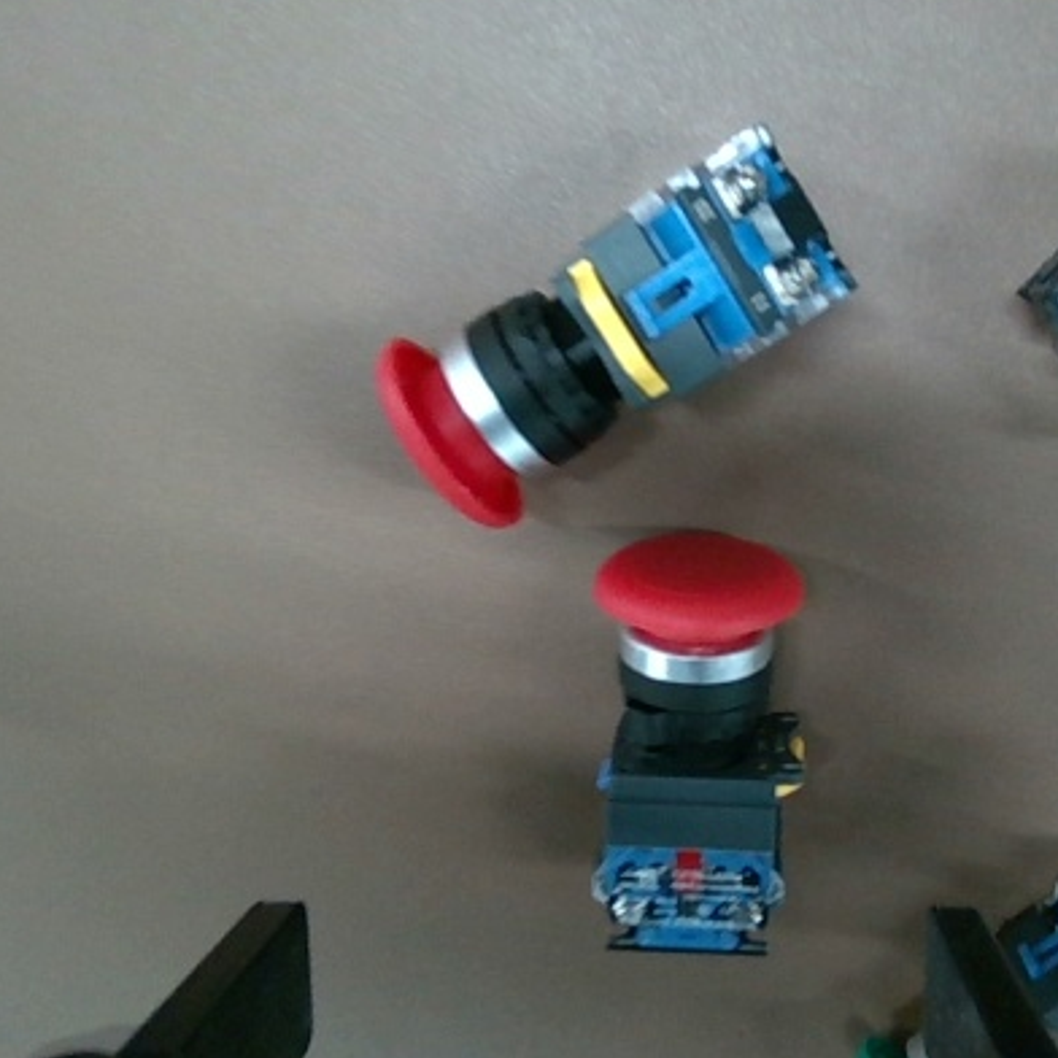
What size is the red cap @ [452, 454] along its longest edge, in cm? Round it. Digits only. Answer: 4
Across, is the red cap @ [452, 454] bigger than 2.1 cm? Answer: no
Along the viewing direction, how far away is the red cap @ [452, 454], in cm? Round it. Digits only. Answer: 18
